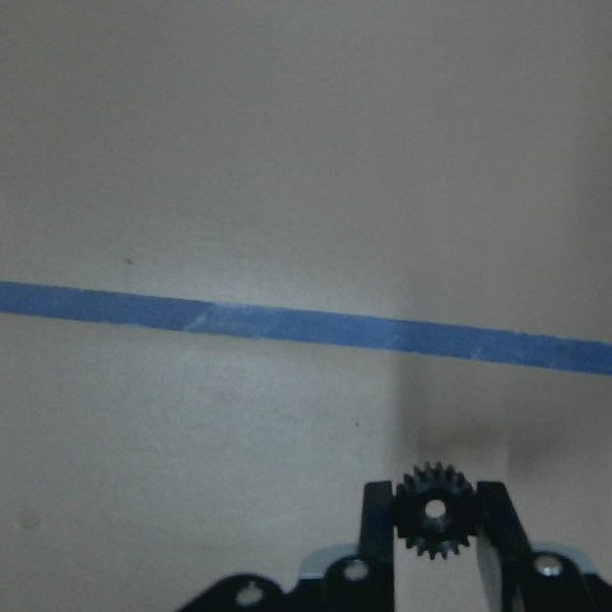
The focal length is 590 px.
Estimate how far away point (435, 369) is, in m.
0.183
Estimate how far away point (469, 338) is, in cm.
18.2
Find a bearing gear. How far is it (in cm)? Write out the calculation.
Pixel: (434, 502)
Endpoints: (436, 464), (436, 553)
Span in the image = 553 - 464 = 89 px
Real span: about 2.2 cm
Distance = focal length * real span / span in the image = 590 * 2.2 / 89 = 14.6 cm
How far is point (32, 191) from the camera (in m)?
0.189
